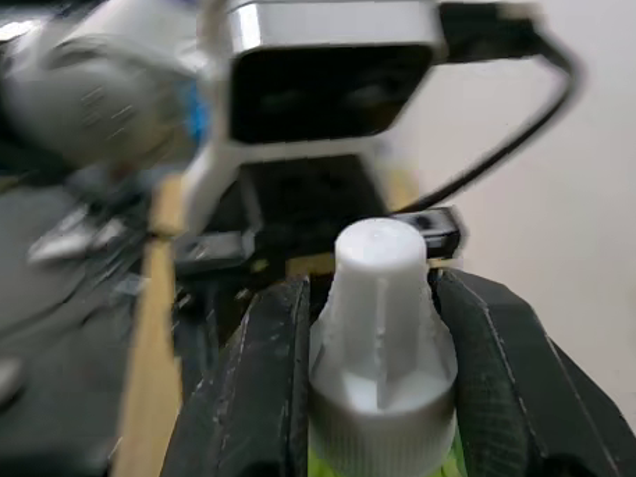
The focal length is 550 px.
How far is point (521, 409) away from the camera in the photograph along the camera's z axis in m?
0.06

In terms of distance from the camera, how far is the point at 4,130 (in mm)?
215

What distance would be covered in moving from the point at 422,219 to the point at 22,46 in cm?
16.2

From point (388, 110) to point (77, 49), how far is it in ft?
0.42

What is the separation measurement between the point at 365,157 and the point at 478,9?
0.159 ft

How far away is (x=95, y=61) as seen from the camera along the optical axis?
195 millimetres

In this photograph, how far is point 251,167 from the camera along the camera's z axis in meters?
0.14

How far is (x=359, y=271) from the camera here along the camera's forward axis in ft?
0.26

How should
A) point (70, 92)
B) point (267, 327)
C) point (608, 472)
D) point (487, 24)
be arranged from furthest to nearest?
point (70, 92) → point (487, 24) → point (267, 327) → point (608, 472)

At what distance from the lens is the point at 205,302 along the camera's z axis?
0.451 feet

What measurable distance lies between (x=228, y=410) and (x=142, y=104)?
162 millimetres

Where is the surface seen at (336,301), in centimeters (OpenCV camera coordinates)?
(0.3, 1.0, 8.5)

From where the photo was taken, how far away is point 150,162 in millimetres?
217

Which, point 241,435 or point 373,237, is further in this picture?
point 373,237

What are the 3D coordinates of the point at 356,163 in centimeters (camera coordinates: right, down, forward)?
(1.1, -2.1, 15.2)

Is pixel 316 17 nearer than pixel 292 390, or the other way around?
pixel 292 390

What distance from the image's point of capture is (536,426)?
0.198 feet
